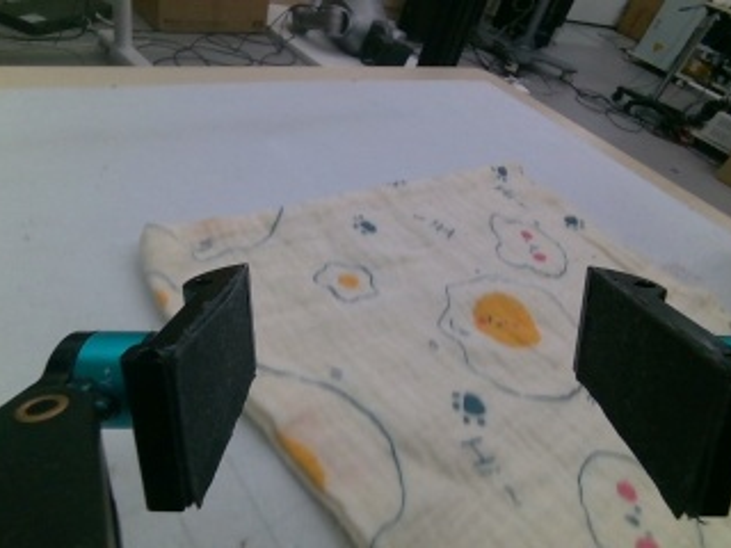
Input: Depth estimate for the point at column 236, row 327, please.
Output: 9.4 centimeters
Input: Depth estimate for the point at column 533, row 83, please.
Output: 305.7 centimeters
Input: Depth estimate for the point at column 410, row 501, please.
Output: 16.6 centimeters
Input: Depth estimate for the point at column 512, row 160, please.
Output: 40.8 centimeters
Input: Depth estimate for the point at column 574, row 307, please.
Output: 27.7 centimeters
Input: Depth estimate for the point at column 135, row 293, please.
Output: 20.0 centimeters
